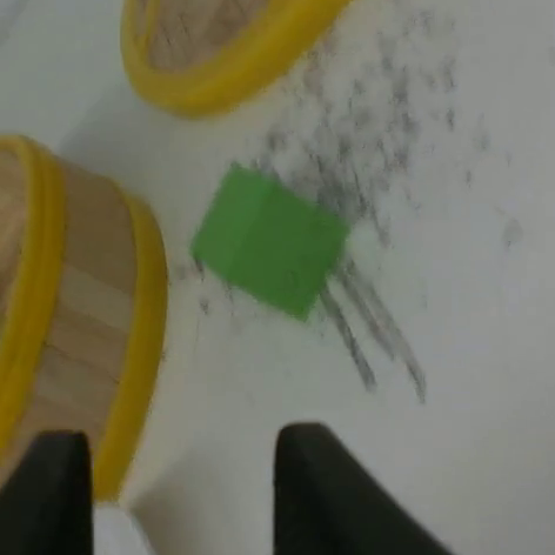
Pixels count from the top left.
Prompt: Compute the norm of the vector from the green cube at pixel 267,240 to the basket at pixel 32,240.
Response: about 111 mm

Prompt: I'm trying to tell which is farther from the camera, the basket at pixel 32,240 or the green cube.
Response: the basket

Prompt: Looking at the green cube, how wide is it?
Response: about 47 mm

